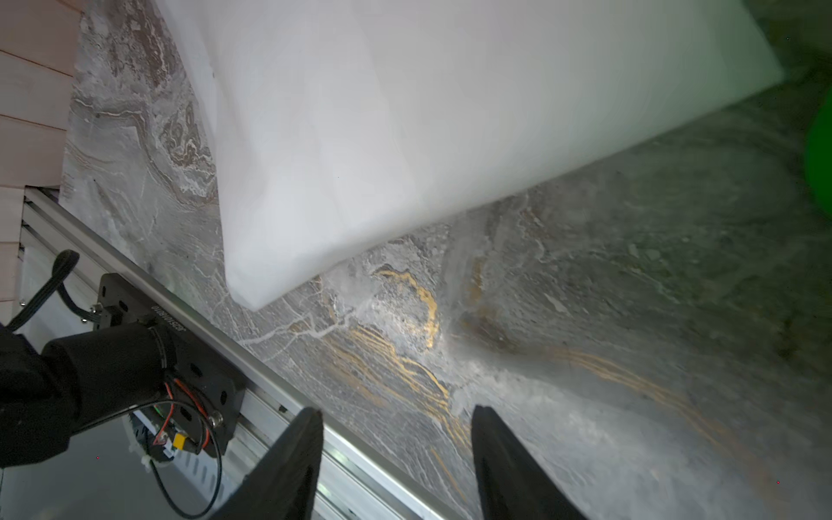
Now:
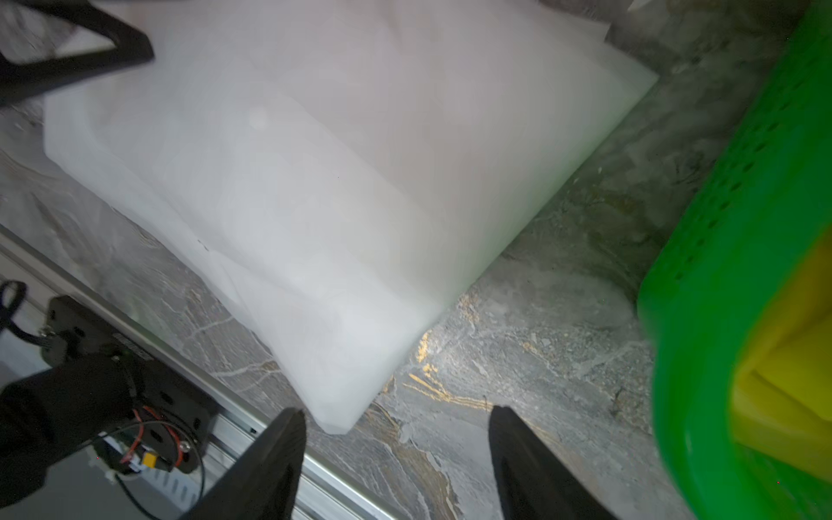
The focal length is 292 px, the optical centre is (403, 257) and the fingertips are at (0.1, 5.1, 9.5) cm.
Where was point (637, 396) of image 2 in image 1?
[826, 322]
